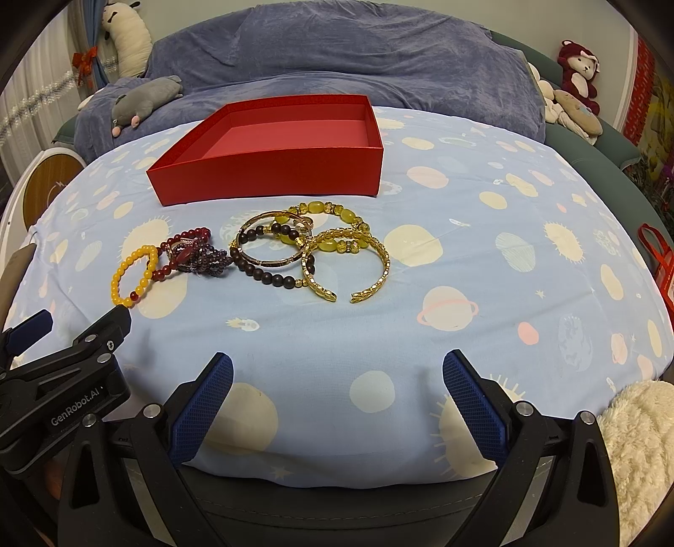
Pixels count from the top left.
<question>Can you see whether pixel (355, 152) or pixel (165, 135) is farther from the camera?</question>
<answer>pixel (165, 135)</answer>
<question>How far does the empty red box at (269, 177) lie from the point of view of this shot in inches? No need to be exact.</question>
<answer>9 inches</answer>
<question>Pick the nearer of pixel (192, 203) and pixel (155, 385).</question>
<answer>pixel (155, 385)</answer>
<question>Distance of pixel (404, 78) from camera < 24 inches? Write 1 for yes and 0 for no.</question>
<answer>0</answer>
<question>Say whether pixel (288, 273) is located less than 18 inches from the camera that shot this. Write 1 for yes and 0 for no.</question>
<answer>1</answer>
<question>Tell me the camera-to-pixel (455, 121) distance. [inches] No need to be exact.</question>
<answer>17 inches</answer>
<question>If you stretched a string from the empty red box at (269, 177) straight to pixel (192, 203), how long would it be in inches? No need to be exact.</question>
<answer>4 inches</answer>
